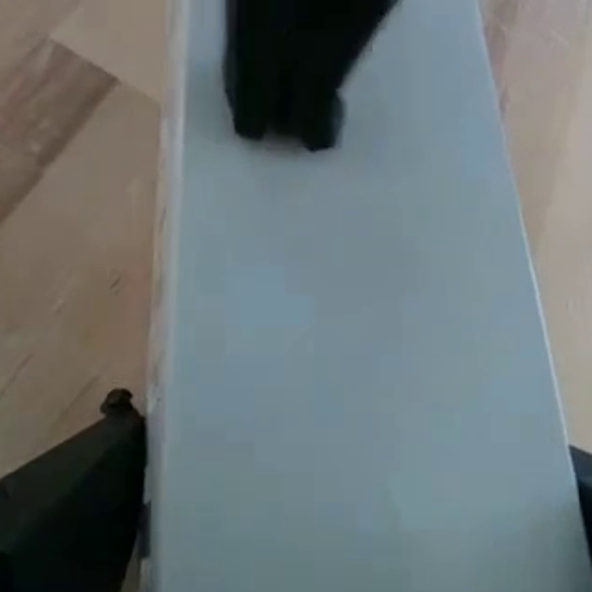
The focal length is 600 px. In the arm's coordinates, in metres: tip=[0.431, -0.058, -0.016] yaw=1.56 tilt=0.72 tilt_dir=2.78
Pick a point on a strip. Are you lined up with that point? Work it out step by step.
Strip: at (347, 369)
Going straight down, the gripper lands at: (314, 442)
Offset right in the image ≈ -0.009 m, after correcting for the viewing angle (in raw pixels, the point is right of the landing spot)
Offset up in the image ≈ 0.003 m
Image right, in the arm's axes = (cos(yaw), sin(yaw)) = (cos(1.56), sin(1.56)) = (0.011, 1.000)
Image up, in the arm's axes = (-sin(yaw), cos(yaw)) = (-1.000, 0.011)
Move = offset right × image right + offset up × image up = -0.009 × (0.011, 1.000) + 0.003 × (-1.000, 0.011) = (-0.003, -0.009) m
Target = tip + move = (0.431, -0.058) + (-0.003, -0.009) = (0.428, -0.067) m
Distance to move = √((-0.003)² + (-0.009)²) = 0.009 m
Lined up (within 0.02 m)? 0.009 < 0.02, so yes
